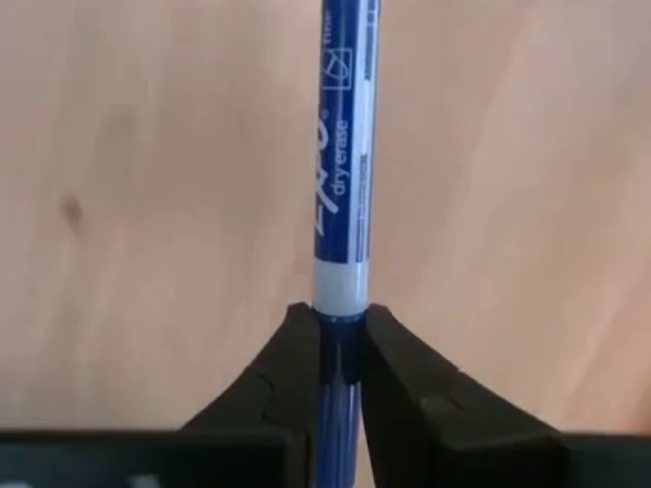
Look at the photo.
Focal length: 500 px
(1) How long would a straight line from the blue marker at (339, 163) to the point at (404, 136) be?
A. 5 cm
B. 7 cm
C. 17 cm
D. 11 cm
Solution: B
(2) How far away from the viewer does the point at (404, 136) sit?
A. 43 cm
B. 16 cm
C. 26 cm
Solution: B
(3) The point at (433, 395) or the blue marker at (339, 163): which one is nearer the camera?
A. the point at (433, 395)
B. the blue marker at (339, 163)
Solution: A
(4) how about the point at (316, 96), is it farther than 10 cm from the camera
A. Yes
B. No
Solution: A
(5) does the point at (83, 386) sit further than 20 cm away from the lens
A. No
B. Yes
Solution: A
